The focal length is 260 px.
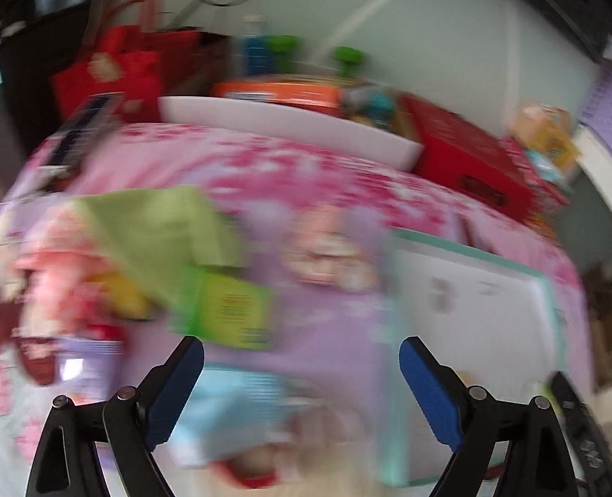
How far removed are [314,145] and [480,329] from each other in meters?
0.336

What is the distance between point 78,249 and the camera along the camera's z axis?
0.124 m

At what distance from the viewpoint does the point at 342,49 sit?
1.480 ft

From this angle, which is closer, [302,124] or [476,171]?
[302,124]

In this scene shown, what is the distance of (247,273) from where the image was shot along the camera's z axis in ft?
0.716

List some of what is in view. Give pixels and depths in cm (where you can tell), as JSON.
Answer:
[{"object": "red bag", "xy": [108, 76]}, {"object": "pink flowered bedcover", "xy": [284, 167], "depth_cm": 30.7}, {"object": "red box", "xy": [466, 159], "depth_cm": 40.8}, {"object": "green cloth", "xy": [161, 226], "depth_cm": 16.9}, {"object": "white tray", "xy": [466, 324], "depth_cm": 23.3}]

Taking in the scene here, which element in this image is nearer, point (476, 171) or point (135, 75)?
point (135, 75)

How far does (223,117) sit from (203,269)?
29.1 cm

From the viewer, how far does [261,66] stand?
49.2 centimetres

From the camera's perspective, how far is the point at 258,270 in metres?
0.222

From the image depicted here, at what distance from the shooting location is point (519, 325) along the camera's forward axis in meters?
0.248

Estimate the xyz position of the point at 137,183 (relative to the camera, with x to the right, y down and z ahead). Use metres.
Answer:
(-0.193, -0.079, 0.249)

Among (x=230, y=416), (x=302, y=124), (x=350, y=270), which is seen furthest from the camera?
(x=302, y=124)

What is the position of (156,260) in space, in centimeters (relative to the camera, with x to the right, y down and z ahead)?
(-10.2, 0.7, 15.6)

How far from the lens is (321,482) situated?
0.428 feet

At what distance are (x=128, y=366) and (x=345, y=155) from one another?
0.360 m

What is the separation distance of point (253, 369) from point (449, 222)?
0.308 metres

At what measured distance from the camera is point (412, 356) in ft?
0.297
